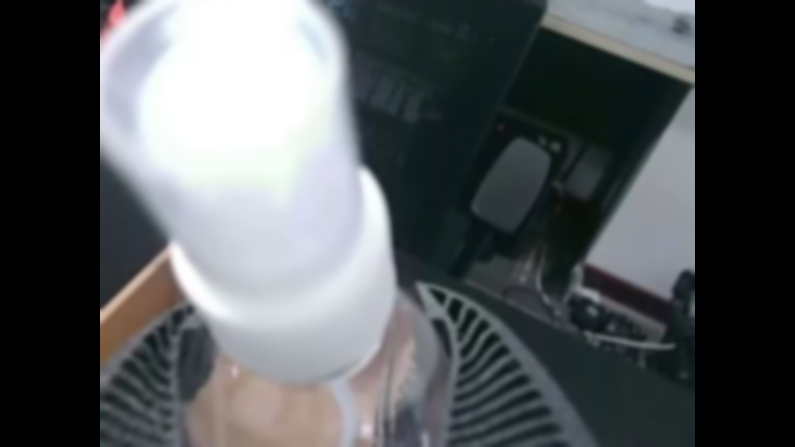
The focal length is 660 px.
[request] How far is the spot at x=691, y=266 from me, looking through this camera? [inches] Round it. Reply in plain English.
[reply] Relative to the camera, the spot at x=691, y=266 sits at a depth of 69 inches.
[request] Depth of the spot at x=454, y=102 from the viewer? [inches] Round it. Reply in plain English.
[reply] The scene depth at the spot at x=454, y=102 is 27 inches.
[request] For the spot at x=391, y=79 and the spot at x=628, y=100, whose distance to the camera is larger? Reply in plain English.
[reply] Of the spot at x=391, y=79 and the spot at x=628, y=100, the camera is farther from the spot at x=628, y=100.
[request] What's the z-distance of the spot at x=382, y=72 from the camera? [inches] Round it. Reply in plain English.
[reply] Along the camera's viewing axis, the spot at x=382, y=72 is 27 inches out.
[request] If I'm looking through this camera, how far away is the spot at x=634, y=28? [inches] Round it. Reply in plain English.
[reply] In camera coordinates, the spot at x=634, y=28 has a depth of 59 inches.
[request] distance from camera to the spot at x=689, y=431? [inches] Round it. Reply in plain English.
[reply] The z-distance from the camera to the spot at x=689, y=431 is 18 inches.
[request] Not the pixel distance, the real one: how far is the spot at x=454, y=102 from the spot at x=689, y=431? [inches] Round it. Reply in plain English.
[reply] The 3D distance between the spot at x=454, y=102 and the spot at x=689, y=431 comes to 15 inches.
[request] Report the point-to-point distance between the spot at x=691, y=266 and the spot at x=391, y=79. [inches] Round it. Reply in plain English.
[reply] The distance from the spot at x=691, y=266 to the spot at x=391, y=79 is 52 inches.
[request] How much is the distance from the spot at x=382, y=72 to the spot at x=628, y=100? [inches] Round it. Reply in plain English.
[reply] The direct distance between the spot at x=382, y=72 and the spot at x=628, y=100 works out to 45 inches.
